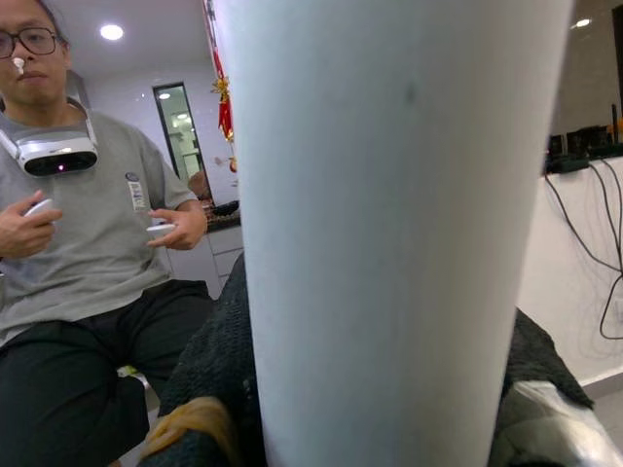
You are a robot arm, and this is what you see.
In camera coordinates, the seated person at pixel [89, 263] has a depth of 927 millimeters.
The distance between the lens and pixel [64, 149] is 893 millimeters.
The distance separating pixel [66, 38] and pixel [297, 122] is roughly 1153 millimeters.
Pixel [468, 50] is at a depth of 47 millimeters.
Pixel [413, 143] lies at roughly 51 millimeters from the camera.
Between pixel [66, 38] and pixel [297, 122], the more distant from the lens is pixel [66, 38].
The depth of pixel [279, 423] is 61 millimeters.
